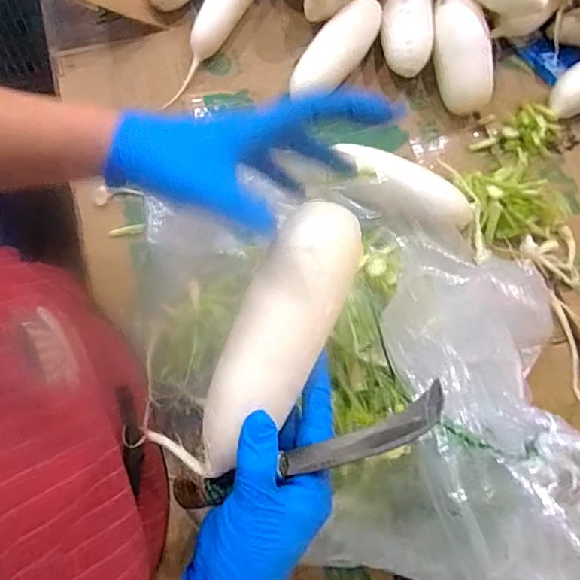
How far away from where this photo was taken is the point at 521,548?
412mm

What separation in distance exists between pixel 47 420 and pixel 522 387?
0.41 m

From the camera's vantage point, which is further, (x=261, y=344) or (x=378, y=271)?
(x=378, y=271)

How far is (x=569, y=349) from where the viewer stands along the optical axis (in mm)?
637

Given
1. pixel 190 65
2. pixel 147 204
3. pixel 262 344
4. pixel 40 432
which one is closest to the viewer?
pixel 40 432

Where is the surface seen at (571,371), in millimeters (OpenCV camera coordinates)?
(295, 79, 634)

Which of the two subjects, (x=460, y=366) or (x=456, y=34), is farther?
(x=456, y=34)

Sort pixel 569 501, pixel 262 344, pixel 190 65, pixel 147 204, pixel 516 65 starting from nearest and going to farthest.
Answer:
pixel 262 344 < pixel 569 501 < pixel 147 204 < pixel 190 65 < pixel 516 65

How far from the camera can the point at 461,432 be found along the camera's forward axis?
1.331 feet

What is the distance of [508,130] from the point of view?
0.65 meters

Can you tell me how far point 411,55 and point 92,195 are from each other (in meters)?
0.41

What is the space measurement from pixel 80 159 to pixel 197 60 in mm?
330

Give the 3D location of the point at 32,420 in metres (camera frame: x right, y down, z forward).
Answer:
(-0.123, 0.061, 0.234)

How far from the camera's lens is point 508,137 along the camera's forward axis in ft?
2.14

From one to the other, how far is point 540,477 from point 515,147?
15.57 inches

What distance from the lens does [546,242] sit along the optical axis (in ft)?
2.07

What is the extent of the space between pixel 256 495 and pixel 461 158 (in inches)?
19.85

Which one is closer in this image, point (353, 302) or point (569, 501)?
point (569, 501)

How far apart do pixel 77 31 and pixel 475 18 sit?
0.49 meters

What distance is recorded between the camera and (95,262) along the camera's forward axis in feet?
1.76

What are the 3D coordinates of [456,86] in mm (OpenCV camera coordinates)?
(195, -251, 627)

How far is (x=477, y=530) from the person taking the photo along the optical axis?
0.43 metres

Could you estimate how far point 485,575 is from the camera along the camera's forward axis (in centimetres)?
42.0
